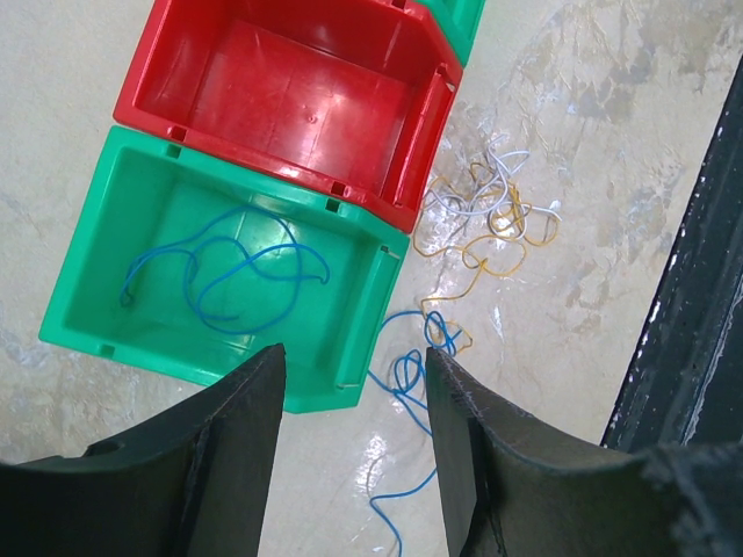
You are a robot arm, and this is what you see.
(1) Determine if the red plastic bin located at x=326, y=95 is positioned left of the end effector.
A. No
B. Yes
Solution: B
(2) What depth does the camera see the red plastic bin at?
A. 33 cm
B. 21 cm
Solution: A
